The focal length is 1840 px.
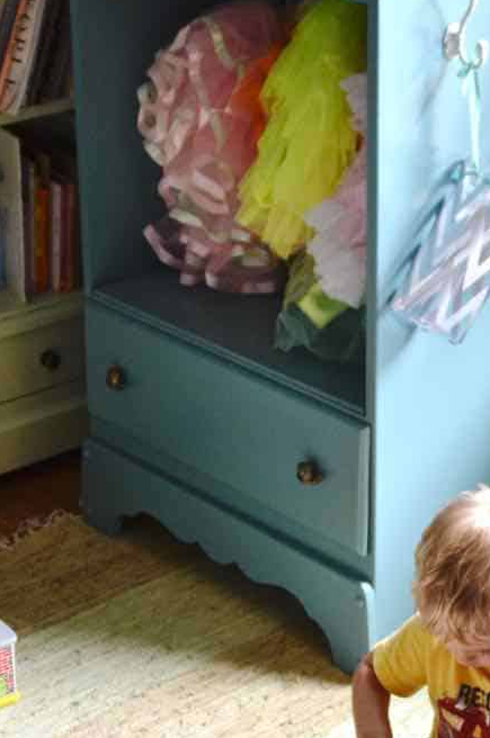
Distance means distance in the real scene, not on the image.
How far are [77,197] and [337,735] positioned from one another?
1.09 m

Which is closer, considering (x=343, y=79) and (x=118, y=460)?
(x=343, y=79)

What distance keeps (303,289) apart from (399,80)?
0.41 m

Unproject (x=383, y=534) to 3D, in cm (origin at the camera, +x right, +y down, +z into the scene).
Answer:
(19, 23, 251)

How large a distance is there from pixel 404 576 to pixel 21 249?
896mm

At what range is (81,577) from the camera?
2.82 m

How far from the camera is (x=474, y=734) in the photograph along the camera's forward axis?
213 centimetres

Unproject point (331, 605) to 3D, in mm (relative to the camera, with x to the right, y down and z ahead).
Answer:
(121, 331, 2569)

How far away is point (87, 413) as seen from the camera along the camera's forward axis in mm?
3186

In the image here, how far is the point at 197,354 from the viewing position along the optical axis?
8.85 feet

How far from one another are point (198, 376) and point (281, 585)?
0.33 metres

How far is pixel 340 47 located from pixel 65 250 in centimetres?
83

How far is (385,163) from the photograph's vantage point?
230 cm

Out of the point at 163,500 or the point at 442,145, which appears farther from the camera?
the point at 163,500

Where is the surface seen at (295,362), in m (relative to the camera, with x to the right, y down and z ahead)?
(0.07, -0.01, 2.61)

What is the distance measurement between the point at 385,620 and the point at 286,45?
32.5 inches

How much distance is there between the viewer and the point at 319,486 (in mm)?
2548

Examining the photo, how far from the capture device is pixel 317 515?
2570mm

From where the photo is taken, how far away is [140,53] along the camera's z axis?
2.81 m

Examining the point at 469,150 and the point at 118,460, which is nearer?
the point at 469,150

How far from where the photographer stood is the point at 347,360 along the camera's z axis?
2.60 meters
